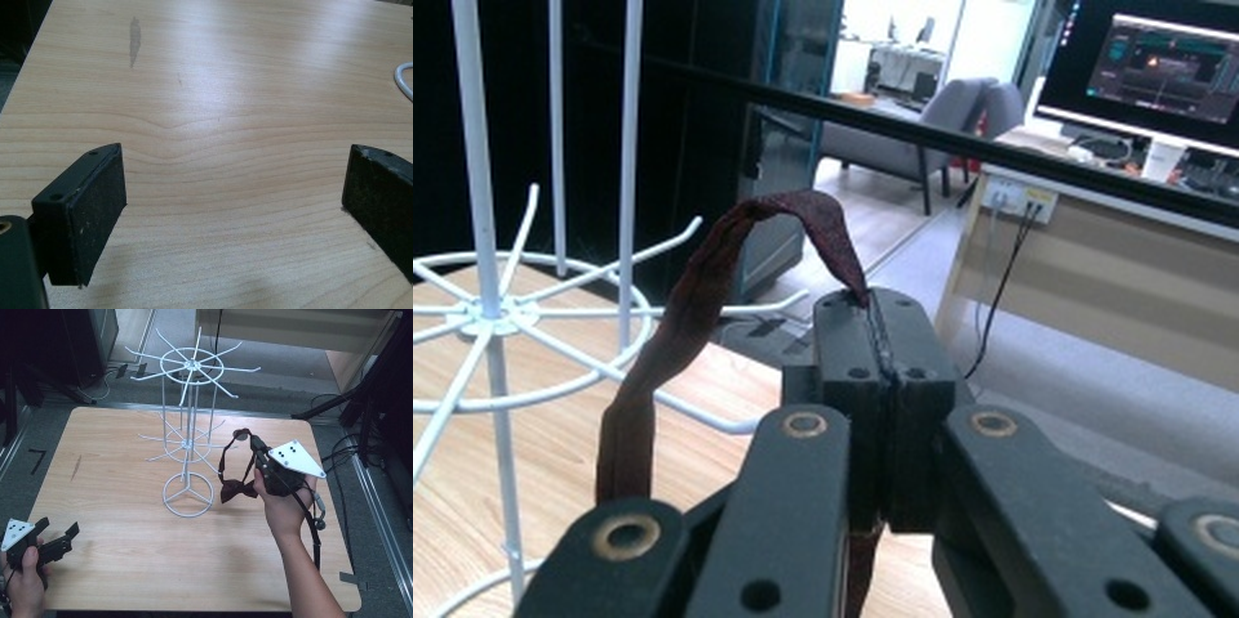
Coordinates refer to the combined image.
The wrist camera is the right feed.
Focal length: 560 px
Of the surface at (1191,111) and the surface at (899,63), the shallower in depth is the surface at (1191,111).
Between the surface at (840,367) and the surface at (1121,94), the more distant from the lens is the surface at (1121,94).
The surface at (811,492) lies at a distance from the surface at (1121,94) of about 1.81 metres.
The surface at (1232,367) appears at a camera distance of 1.35 metres.
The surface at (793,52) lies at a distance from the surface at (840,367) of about 1.73 metres.
